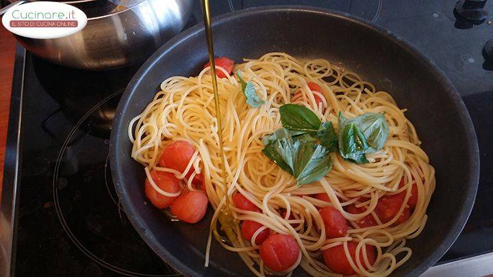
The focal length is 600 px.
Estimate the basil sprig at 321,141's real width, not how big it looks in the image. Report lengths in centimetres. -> 4.9 cm
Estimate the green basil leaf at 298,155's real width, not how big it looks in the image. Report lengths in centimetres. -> 3.3 cm
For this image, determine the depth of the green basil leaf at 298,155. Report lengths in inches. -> 18.0 in
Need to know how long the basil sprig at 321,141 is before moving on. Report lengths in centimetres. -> 9.9 cm
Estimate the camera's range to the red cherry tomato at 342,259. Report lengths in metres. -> 0.434 m
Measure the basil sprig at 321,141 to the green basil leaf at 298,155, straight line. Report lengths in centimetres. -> 2.3 cm
